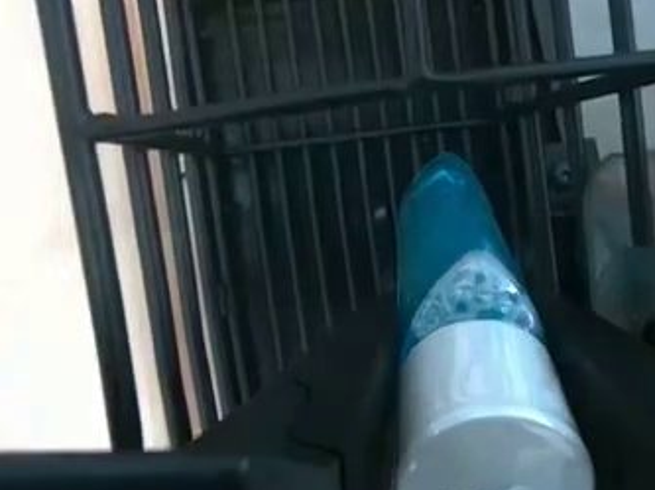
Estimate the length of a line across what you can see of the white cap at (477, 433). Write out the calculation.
True size ≈ 2.0 cm
Opposite edges: (400, 433), (577, 433)
Size in the image = 577 − 400 = 177 px
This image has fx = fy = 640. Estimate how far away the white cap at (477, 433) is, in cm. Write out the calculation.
Depth = focal length × true size / size in the image = 640 × 2.0 / 177 = 7.2 cm
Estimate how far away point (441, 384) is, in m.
0.07
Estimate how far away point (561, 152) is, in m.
0.17
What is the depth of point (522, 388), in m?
0.07
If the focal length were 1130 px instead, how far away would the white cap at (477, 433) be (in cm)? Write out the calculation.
Depth = focal length × true size / size in the image = 1130 × 2.0 / 177 = 12.8 cm
